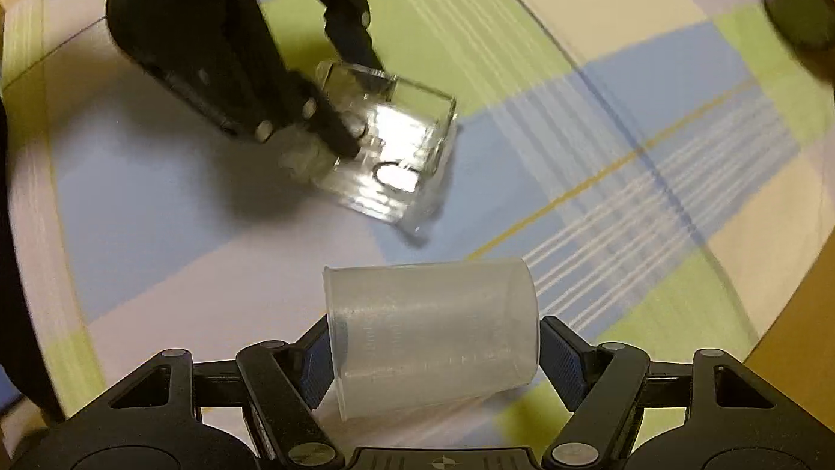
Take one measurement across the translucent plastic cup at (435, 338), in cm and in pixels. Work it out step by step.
Physical size ≈ 4.5 cm
Endpoints: (427, 264), (442, 402)
Size in pixels = √((442 − 427)² + (402 − 264)²) = 139 px
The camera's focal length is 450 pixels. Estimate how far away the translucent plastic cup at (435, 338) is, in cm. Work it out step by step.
Depth = focal length × physical size ÷ size in pixels = 450 × 4.5 ÷ 139 = 14.6 cm
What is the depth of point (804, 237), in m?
0.26
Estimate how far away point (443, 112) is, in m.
0.23
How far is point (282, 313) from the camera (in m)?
0.19
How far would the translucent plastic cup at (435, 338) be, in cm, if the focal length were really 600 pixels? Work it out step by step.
Depth = focal length × physical size ÷ size in pixels = 600 × 4.5 ÷ 139 = 19.4 cm
